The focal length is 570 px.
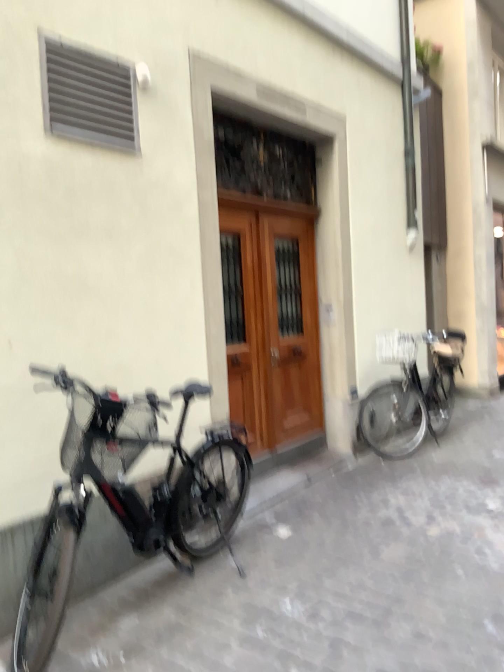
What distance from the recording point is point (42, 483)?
2713mm

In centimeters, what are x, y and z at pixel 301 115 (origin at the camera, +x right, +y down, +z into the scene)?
(39, -176, 455)

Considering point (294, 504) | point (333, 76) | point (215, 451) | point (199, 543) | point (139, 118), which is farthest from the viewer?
point (333, 76)

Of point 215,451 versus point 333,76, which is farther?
point 333,76

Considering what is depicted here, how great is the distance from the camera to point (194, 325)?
3.53 meters

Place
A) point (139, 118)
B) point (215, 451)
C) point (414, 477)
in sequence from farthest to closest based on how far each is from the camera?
point (414, 477) → point (215, 451) → point (139, 118)

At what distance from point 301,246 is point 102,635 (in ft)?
11.2

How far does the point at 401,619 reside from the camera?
260 centimetres

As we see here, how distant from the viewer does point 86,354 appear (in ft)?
9.57

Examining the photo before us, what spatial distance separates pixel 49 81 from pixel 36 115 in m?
0.22

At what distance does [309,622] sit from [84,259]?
2.07 m

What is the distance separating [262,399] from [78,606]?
2185 millimetres

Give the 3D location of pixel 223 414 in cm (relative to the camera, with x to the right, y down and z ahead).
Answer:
(-20, 53, 372)

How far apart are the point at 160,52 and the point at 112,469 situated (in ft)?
7.89

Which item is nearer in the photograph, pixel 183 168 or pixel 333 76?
pixel 183 168

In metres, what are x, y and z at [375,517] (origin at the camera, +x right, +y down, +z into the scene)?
(0.82, 1.22, 3.79)

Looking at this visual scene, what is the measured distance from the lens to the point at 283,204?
477 cm

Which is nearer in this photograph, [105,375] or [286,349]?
[105,375]

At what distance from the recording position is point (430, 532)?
3521 mm

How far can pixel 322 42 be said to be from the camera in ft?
15.7

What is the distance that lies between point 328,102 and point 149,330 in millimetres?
2804

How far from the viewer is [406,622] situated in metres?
2.58

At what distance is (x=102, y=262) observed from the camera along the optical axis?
9.83ft
